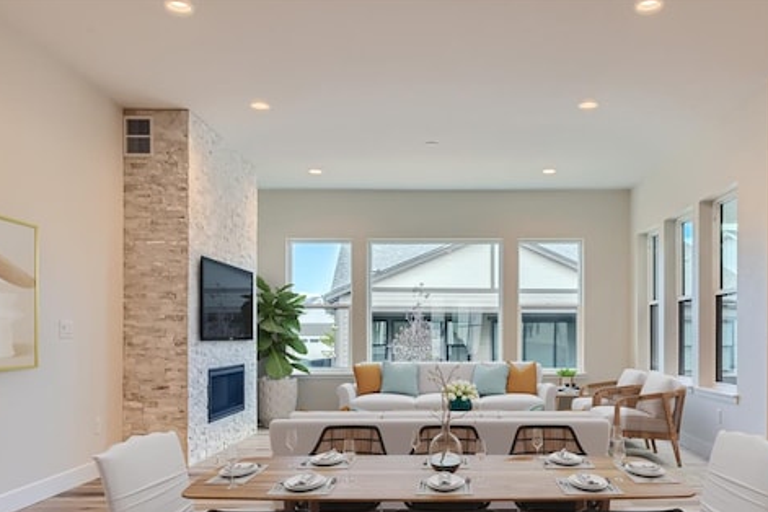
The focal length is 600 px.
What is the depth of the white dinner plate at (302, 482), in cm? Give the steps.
Edge pixels: (281, 484), (329, 481)
True span ~ 19.0 cm
Apparent span = sqrt((329 - 281)**2 + (484 - 481)**2) = 48 px
Distance from the camera = focal length * true span / apparent span = 600 * 19.0 / 48 = 237.5 cm
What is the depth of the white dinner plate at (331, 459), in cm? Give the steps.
Edge pixels: (310, 464), (346, 454)
True span ~ 17.4 cm
Apparent span = sqrt((346 - 310)**2 + (464 - 454)**2) = 37 px
Distance from the camera = focal length * true span / apparent span = 600 * 17.4 / 37 = 282.2 cm
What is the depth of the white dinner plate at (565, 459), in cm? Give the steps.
Edge pixels: (549, 454), (583, 464)
True span ~ 16.3 cm
Apparent span = sqrt((583 - 549)**2 + (464 - 454)**2) = 35 px
Distance from the camera = focal length * true span / apparent span = 600 * 16.3 / 35 = 279.4 cm
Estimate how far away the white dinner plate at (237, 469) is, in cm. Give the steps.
Edge pixels: (219, 474), (260, 465)
True span ~ 17.9 cm
Apparent span = sqrt((260 - 219)**2 + (474 - 465)**2) = 42 px
Distance from the camera = focal length * true span / apparent span = 600 * 17.9 / 42 = 255.7 cm
